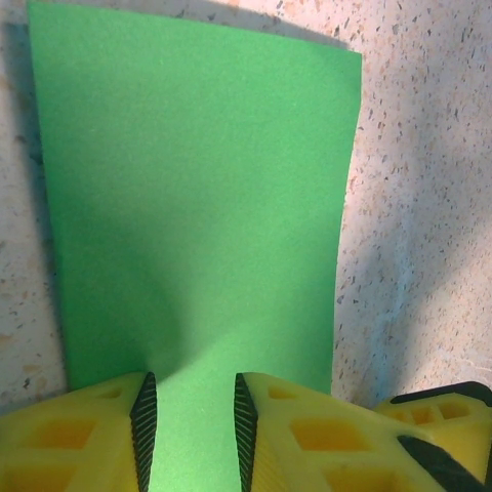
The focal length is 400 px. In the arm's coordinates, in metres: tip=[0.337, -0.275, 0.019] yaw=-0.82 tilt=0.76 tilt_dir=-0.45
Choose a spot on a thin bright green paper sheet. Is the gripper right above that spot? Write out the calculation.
Thin bright green paper sheet: at (199, 138)
Where the gripper would land: (174, 379)
Error right in the picture ≈ 0.006 m
Error up in the picture ≈ 0.058 m
Picture right, in the arm's axes = (cos(yaw), sin(yaw)) = (cos(-0.82), sin(-0.82)) = (0.682, -0.731)
Picture up, in the arm's axes = (-sin(yaw), cos(yaw)) = (0.731, 0.682)
Move = error right × picture right + error up × picture up = 0.006 × (0.682, -0.731) + 0.058 × (0.731, 0.682) = (0.046, 0.035) m
Goal = tip + move = (0.337, -0.275) + (0.046, 0.035) = (0.383, -0.240) m
Length of the move = √(0.046² + 0.035²) = 0.058 m
Lined up (within 0.02 m)? 0.058 ≥ 0.02, so no
